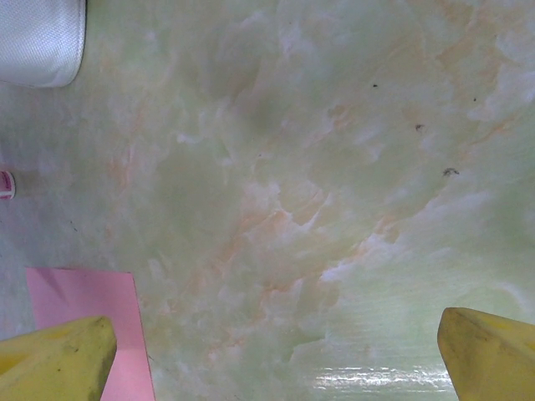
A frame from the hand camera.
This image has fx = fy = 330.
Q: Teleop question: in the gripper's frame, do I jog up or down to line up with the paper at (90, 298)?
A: Down.
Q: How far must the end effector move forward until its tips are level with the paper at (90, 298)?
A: 0.140 metres.
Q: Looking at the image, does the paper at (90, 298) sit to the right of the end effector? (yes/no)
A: No.
